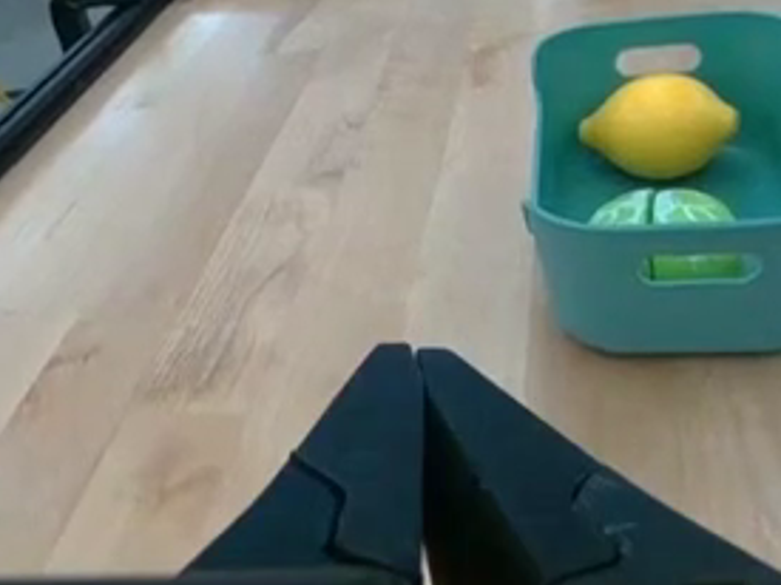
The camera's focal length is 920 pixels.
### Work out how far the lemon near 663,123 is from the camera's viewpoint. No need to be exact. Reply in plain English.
It's roughly 354 mm from the lens.

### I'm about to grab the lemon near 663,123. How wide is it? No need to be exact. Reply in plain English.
My estimate is 45 mm.

